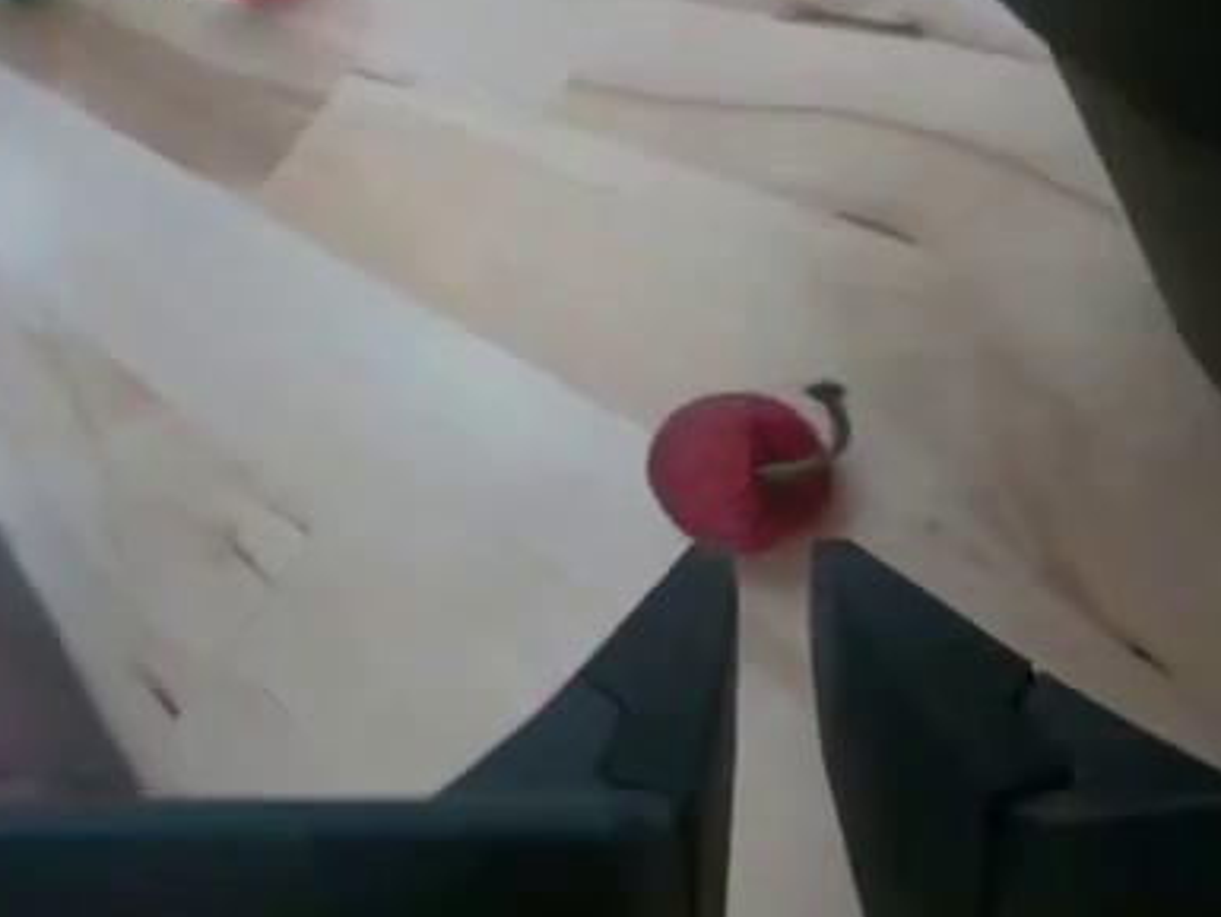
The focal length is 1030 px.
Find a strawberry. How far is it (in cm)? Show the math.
Location: (743, 461)
Endpoints: (652, 483), (831, 461)
Size in the image = √((831 − 652)² + (483 − 461)²) = 180 px
Real size ≈ 2.4 cm
Depth = focal length × real size ÷ size in the image = 1030 × 2.4 ÷ 180 = 13.7 cm
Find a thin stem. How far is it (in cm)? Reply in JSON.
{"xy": [829, 391], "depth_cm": 14.7}
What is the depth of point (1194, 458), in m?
0.12
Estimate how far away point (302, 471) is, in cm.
18.3
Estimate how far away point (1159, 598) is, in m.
0.12
